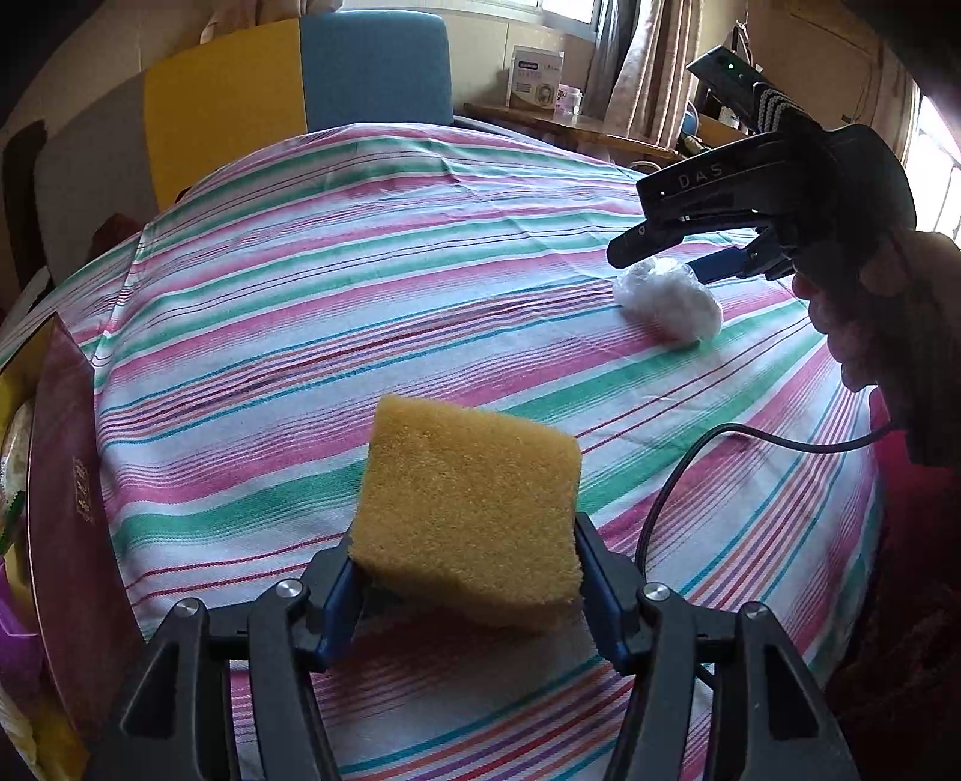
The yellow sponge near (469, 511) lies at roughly 9.1 cm from the camera.
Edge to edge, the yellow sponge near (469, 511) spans 5.7 cm.
